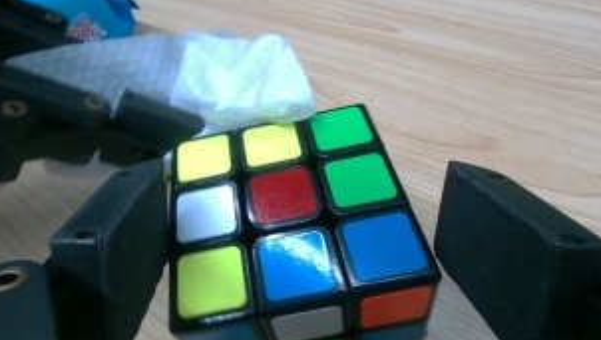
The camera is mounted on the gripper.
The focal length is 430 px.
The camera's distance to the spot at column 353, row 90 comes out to 214 millimeters.
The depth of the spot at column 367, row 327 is 86 millimeters.
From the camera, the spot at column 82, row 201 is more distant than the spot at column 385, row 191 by 97 millimeters.
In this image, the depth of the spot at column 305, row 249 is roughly 81 millimeters.
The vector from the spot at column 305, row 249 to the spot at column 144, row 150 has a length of 67 millimeters.
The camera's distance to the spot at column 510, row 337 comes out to 79 millimeters.
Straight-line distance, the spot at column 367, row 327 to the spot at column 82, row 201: 149 millimeters.
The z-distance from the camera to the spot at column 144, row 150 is 124 millimeters.
